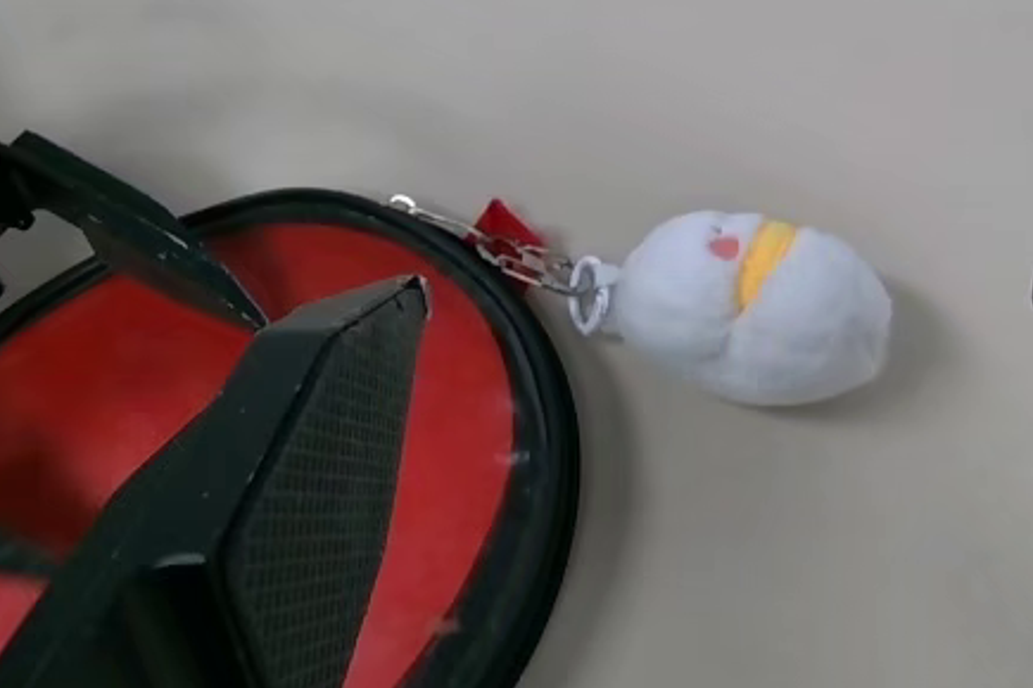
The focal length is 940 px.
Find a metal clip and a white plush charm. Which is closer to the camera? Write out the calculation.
Metal clip: at (530, 264), depth ≈ 26.1 cm
White plush charm: at (756, 307), depth ≈ 22.4 cm
Compare the depths: 22.4 < 26.1
Closer: white plush charm
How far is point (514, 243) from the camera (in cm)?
26.5
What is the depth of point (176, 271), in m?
0.24
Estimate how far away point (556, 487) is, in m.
0.21
